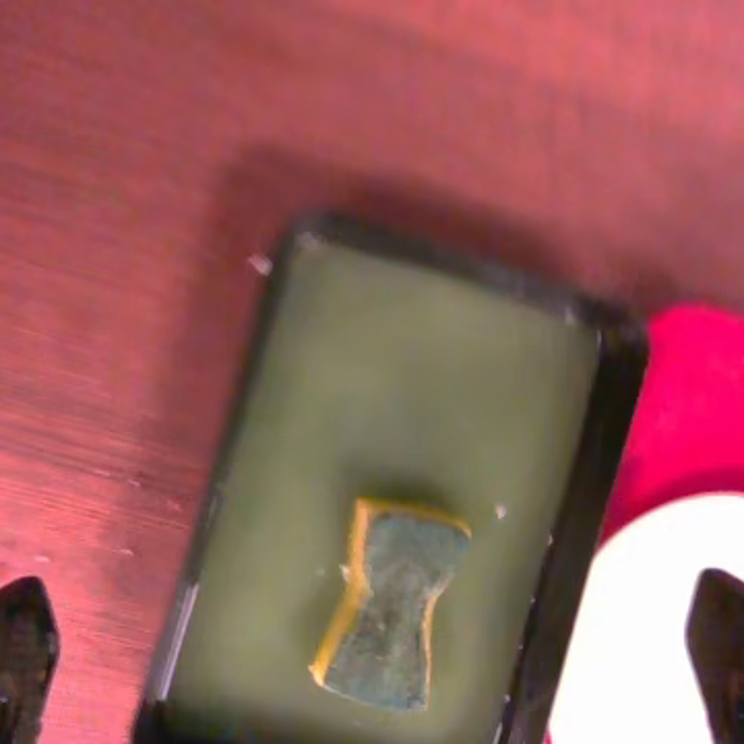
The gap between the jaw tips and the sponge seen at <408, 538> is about 0.229 m.
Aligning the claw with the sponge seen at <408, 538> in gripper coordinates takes 0.015 m to the right and 0.139 m down.
